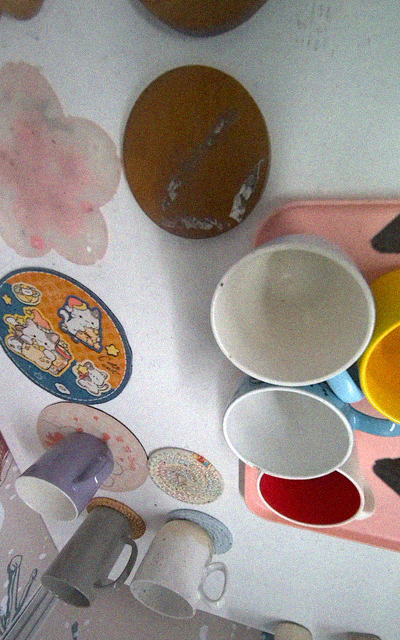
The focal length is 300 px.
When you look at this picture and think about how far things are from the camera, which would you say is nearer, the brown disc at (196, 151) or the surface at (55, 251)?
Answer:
brown disc at (196, 151)
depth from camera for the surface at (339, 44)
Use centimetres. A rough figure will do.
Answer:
20
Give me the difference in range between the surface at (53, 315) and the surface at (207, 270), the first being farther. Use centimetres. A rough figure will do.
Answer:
8
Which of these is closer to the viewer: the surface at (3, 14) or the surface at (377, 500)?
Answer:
surface at (3, 14)
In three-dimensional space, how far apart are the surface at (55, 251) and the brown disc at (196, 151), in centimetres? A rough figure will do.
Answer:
17
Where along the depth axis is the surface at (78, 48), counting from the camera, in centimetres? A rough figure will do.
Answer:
25
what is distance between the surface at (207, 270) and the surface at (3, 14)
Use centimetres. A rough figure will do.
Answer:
23
